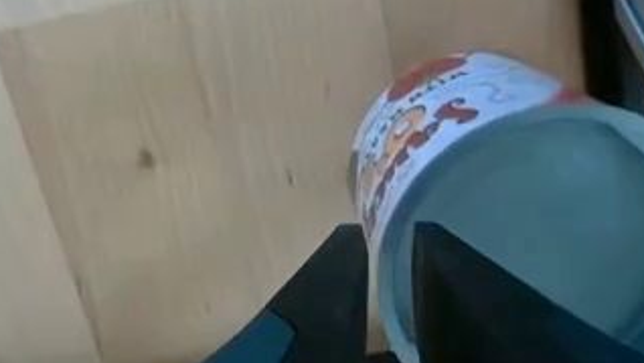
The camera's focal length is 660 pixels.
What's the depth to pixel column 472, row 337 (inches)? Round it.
3 in

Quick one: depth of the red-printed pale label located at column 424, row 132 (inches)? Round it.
5 in

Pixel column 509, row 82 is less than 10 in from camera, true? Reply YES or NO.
YES

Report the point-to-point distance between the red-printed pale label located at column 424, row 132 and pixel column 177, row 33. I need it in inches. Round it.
3 in

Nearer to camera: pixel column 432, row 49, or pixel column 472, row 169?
Pixel column 472, row 169

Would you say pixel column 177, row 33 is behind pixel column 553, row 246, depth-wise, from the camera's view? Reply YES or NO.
YES

